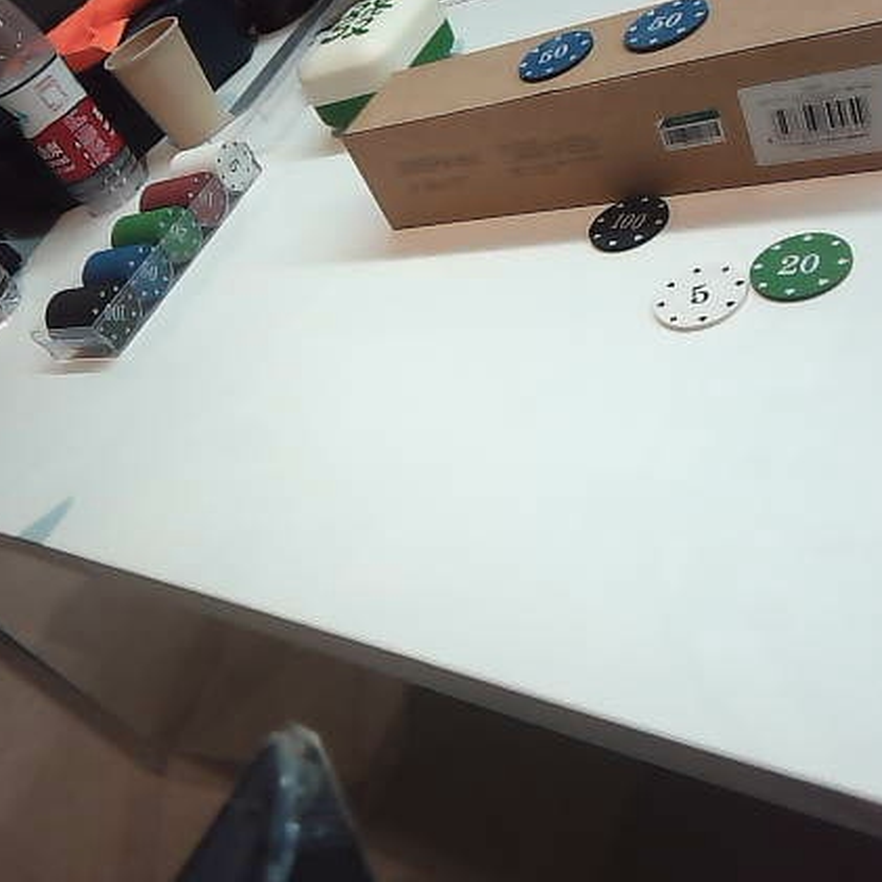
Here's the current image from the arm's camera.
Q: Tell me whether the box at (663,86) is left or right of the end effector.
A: right
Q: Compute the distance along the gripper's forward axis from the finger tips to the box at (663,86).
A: 37.0 cm
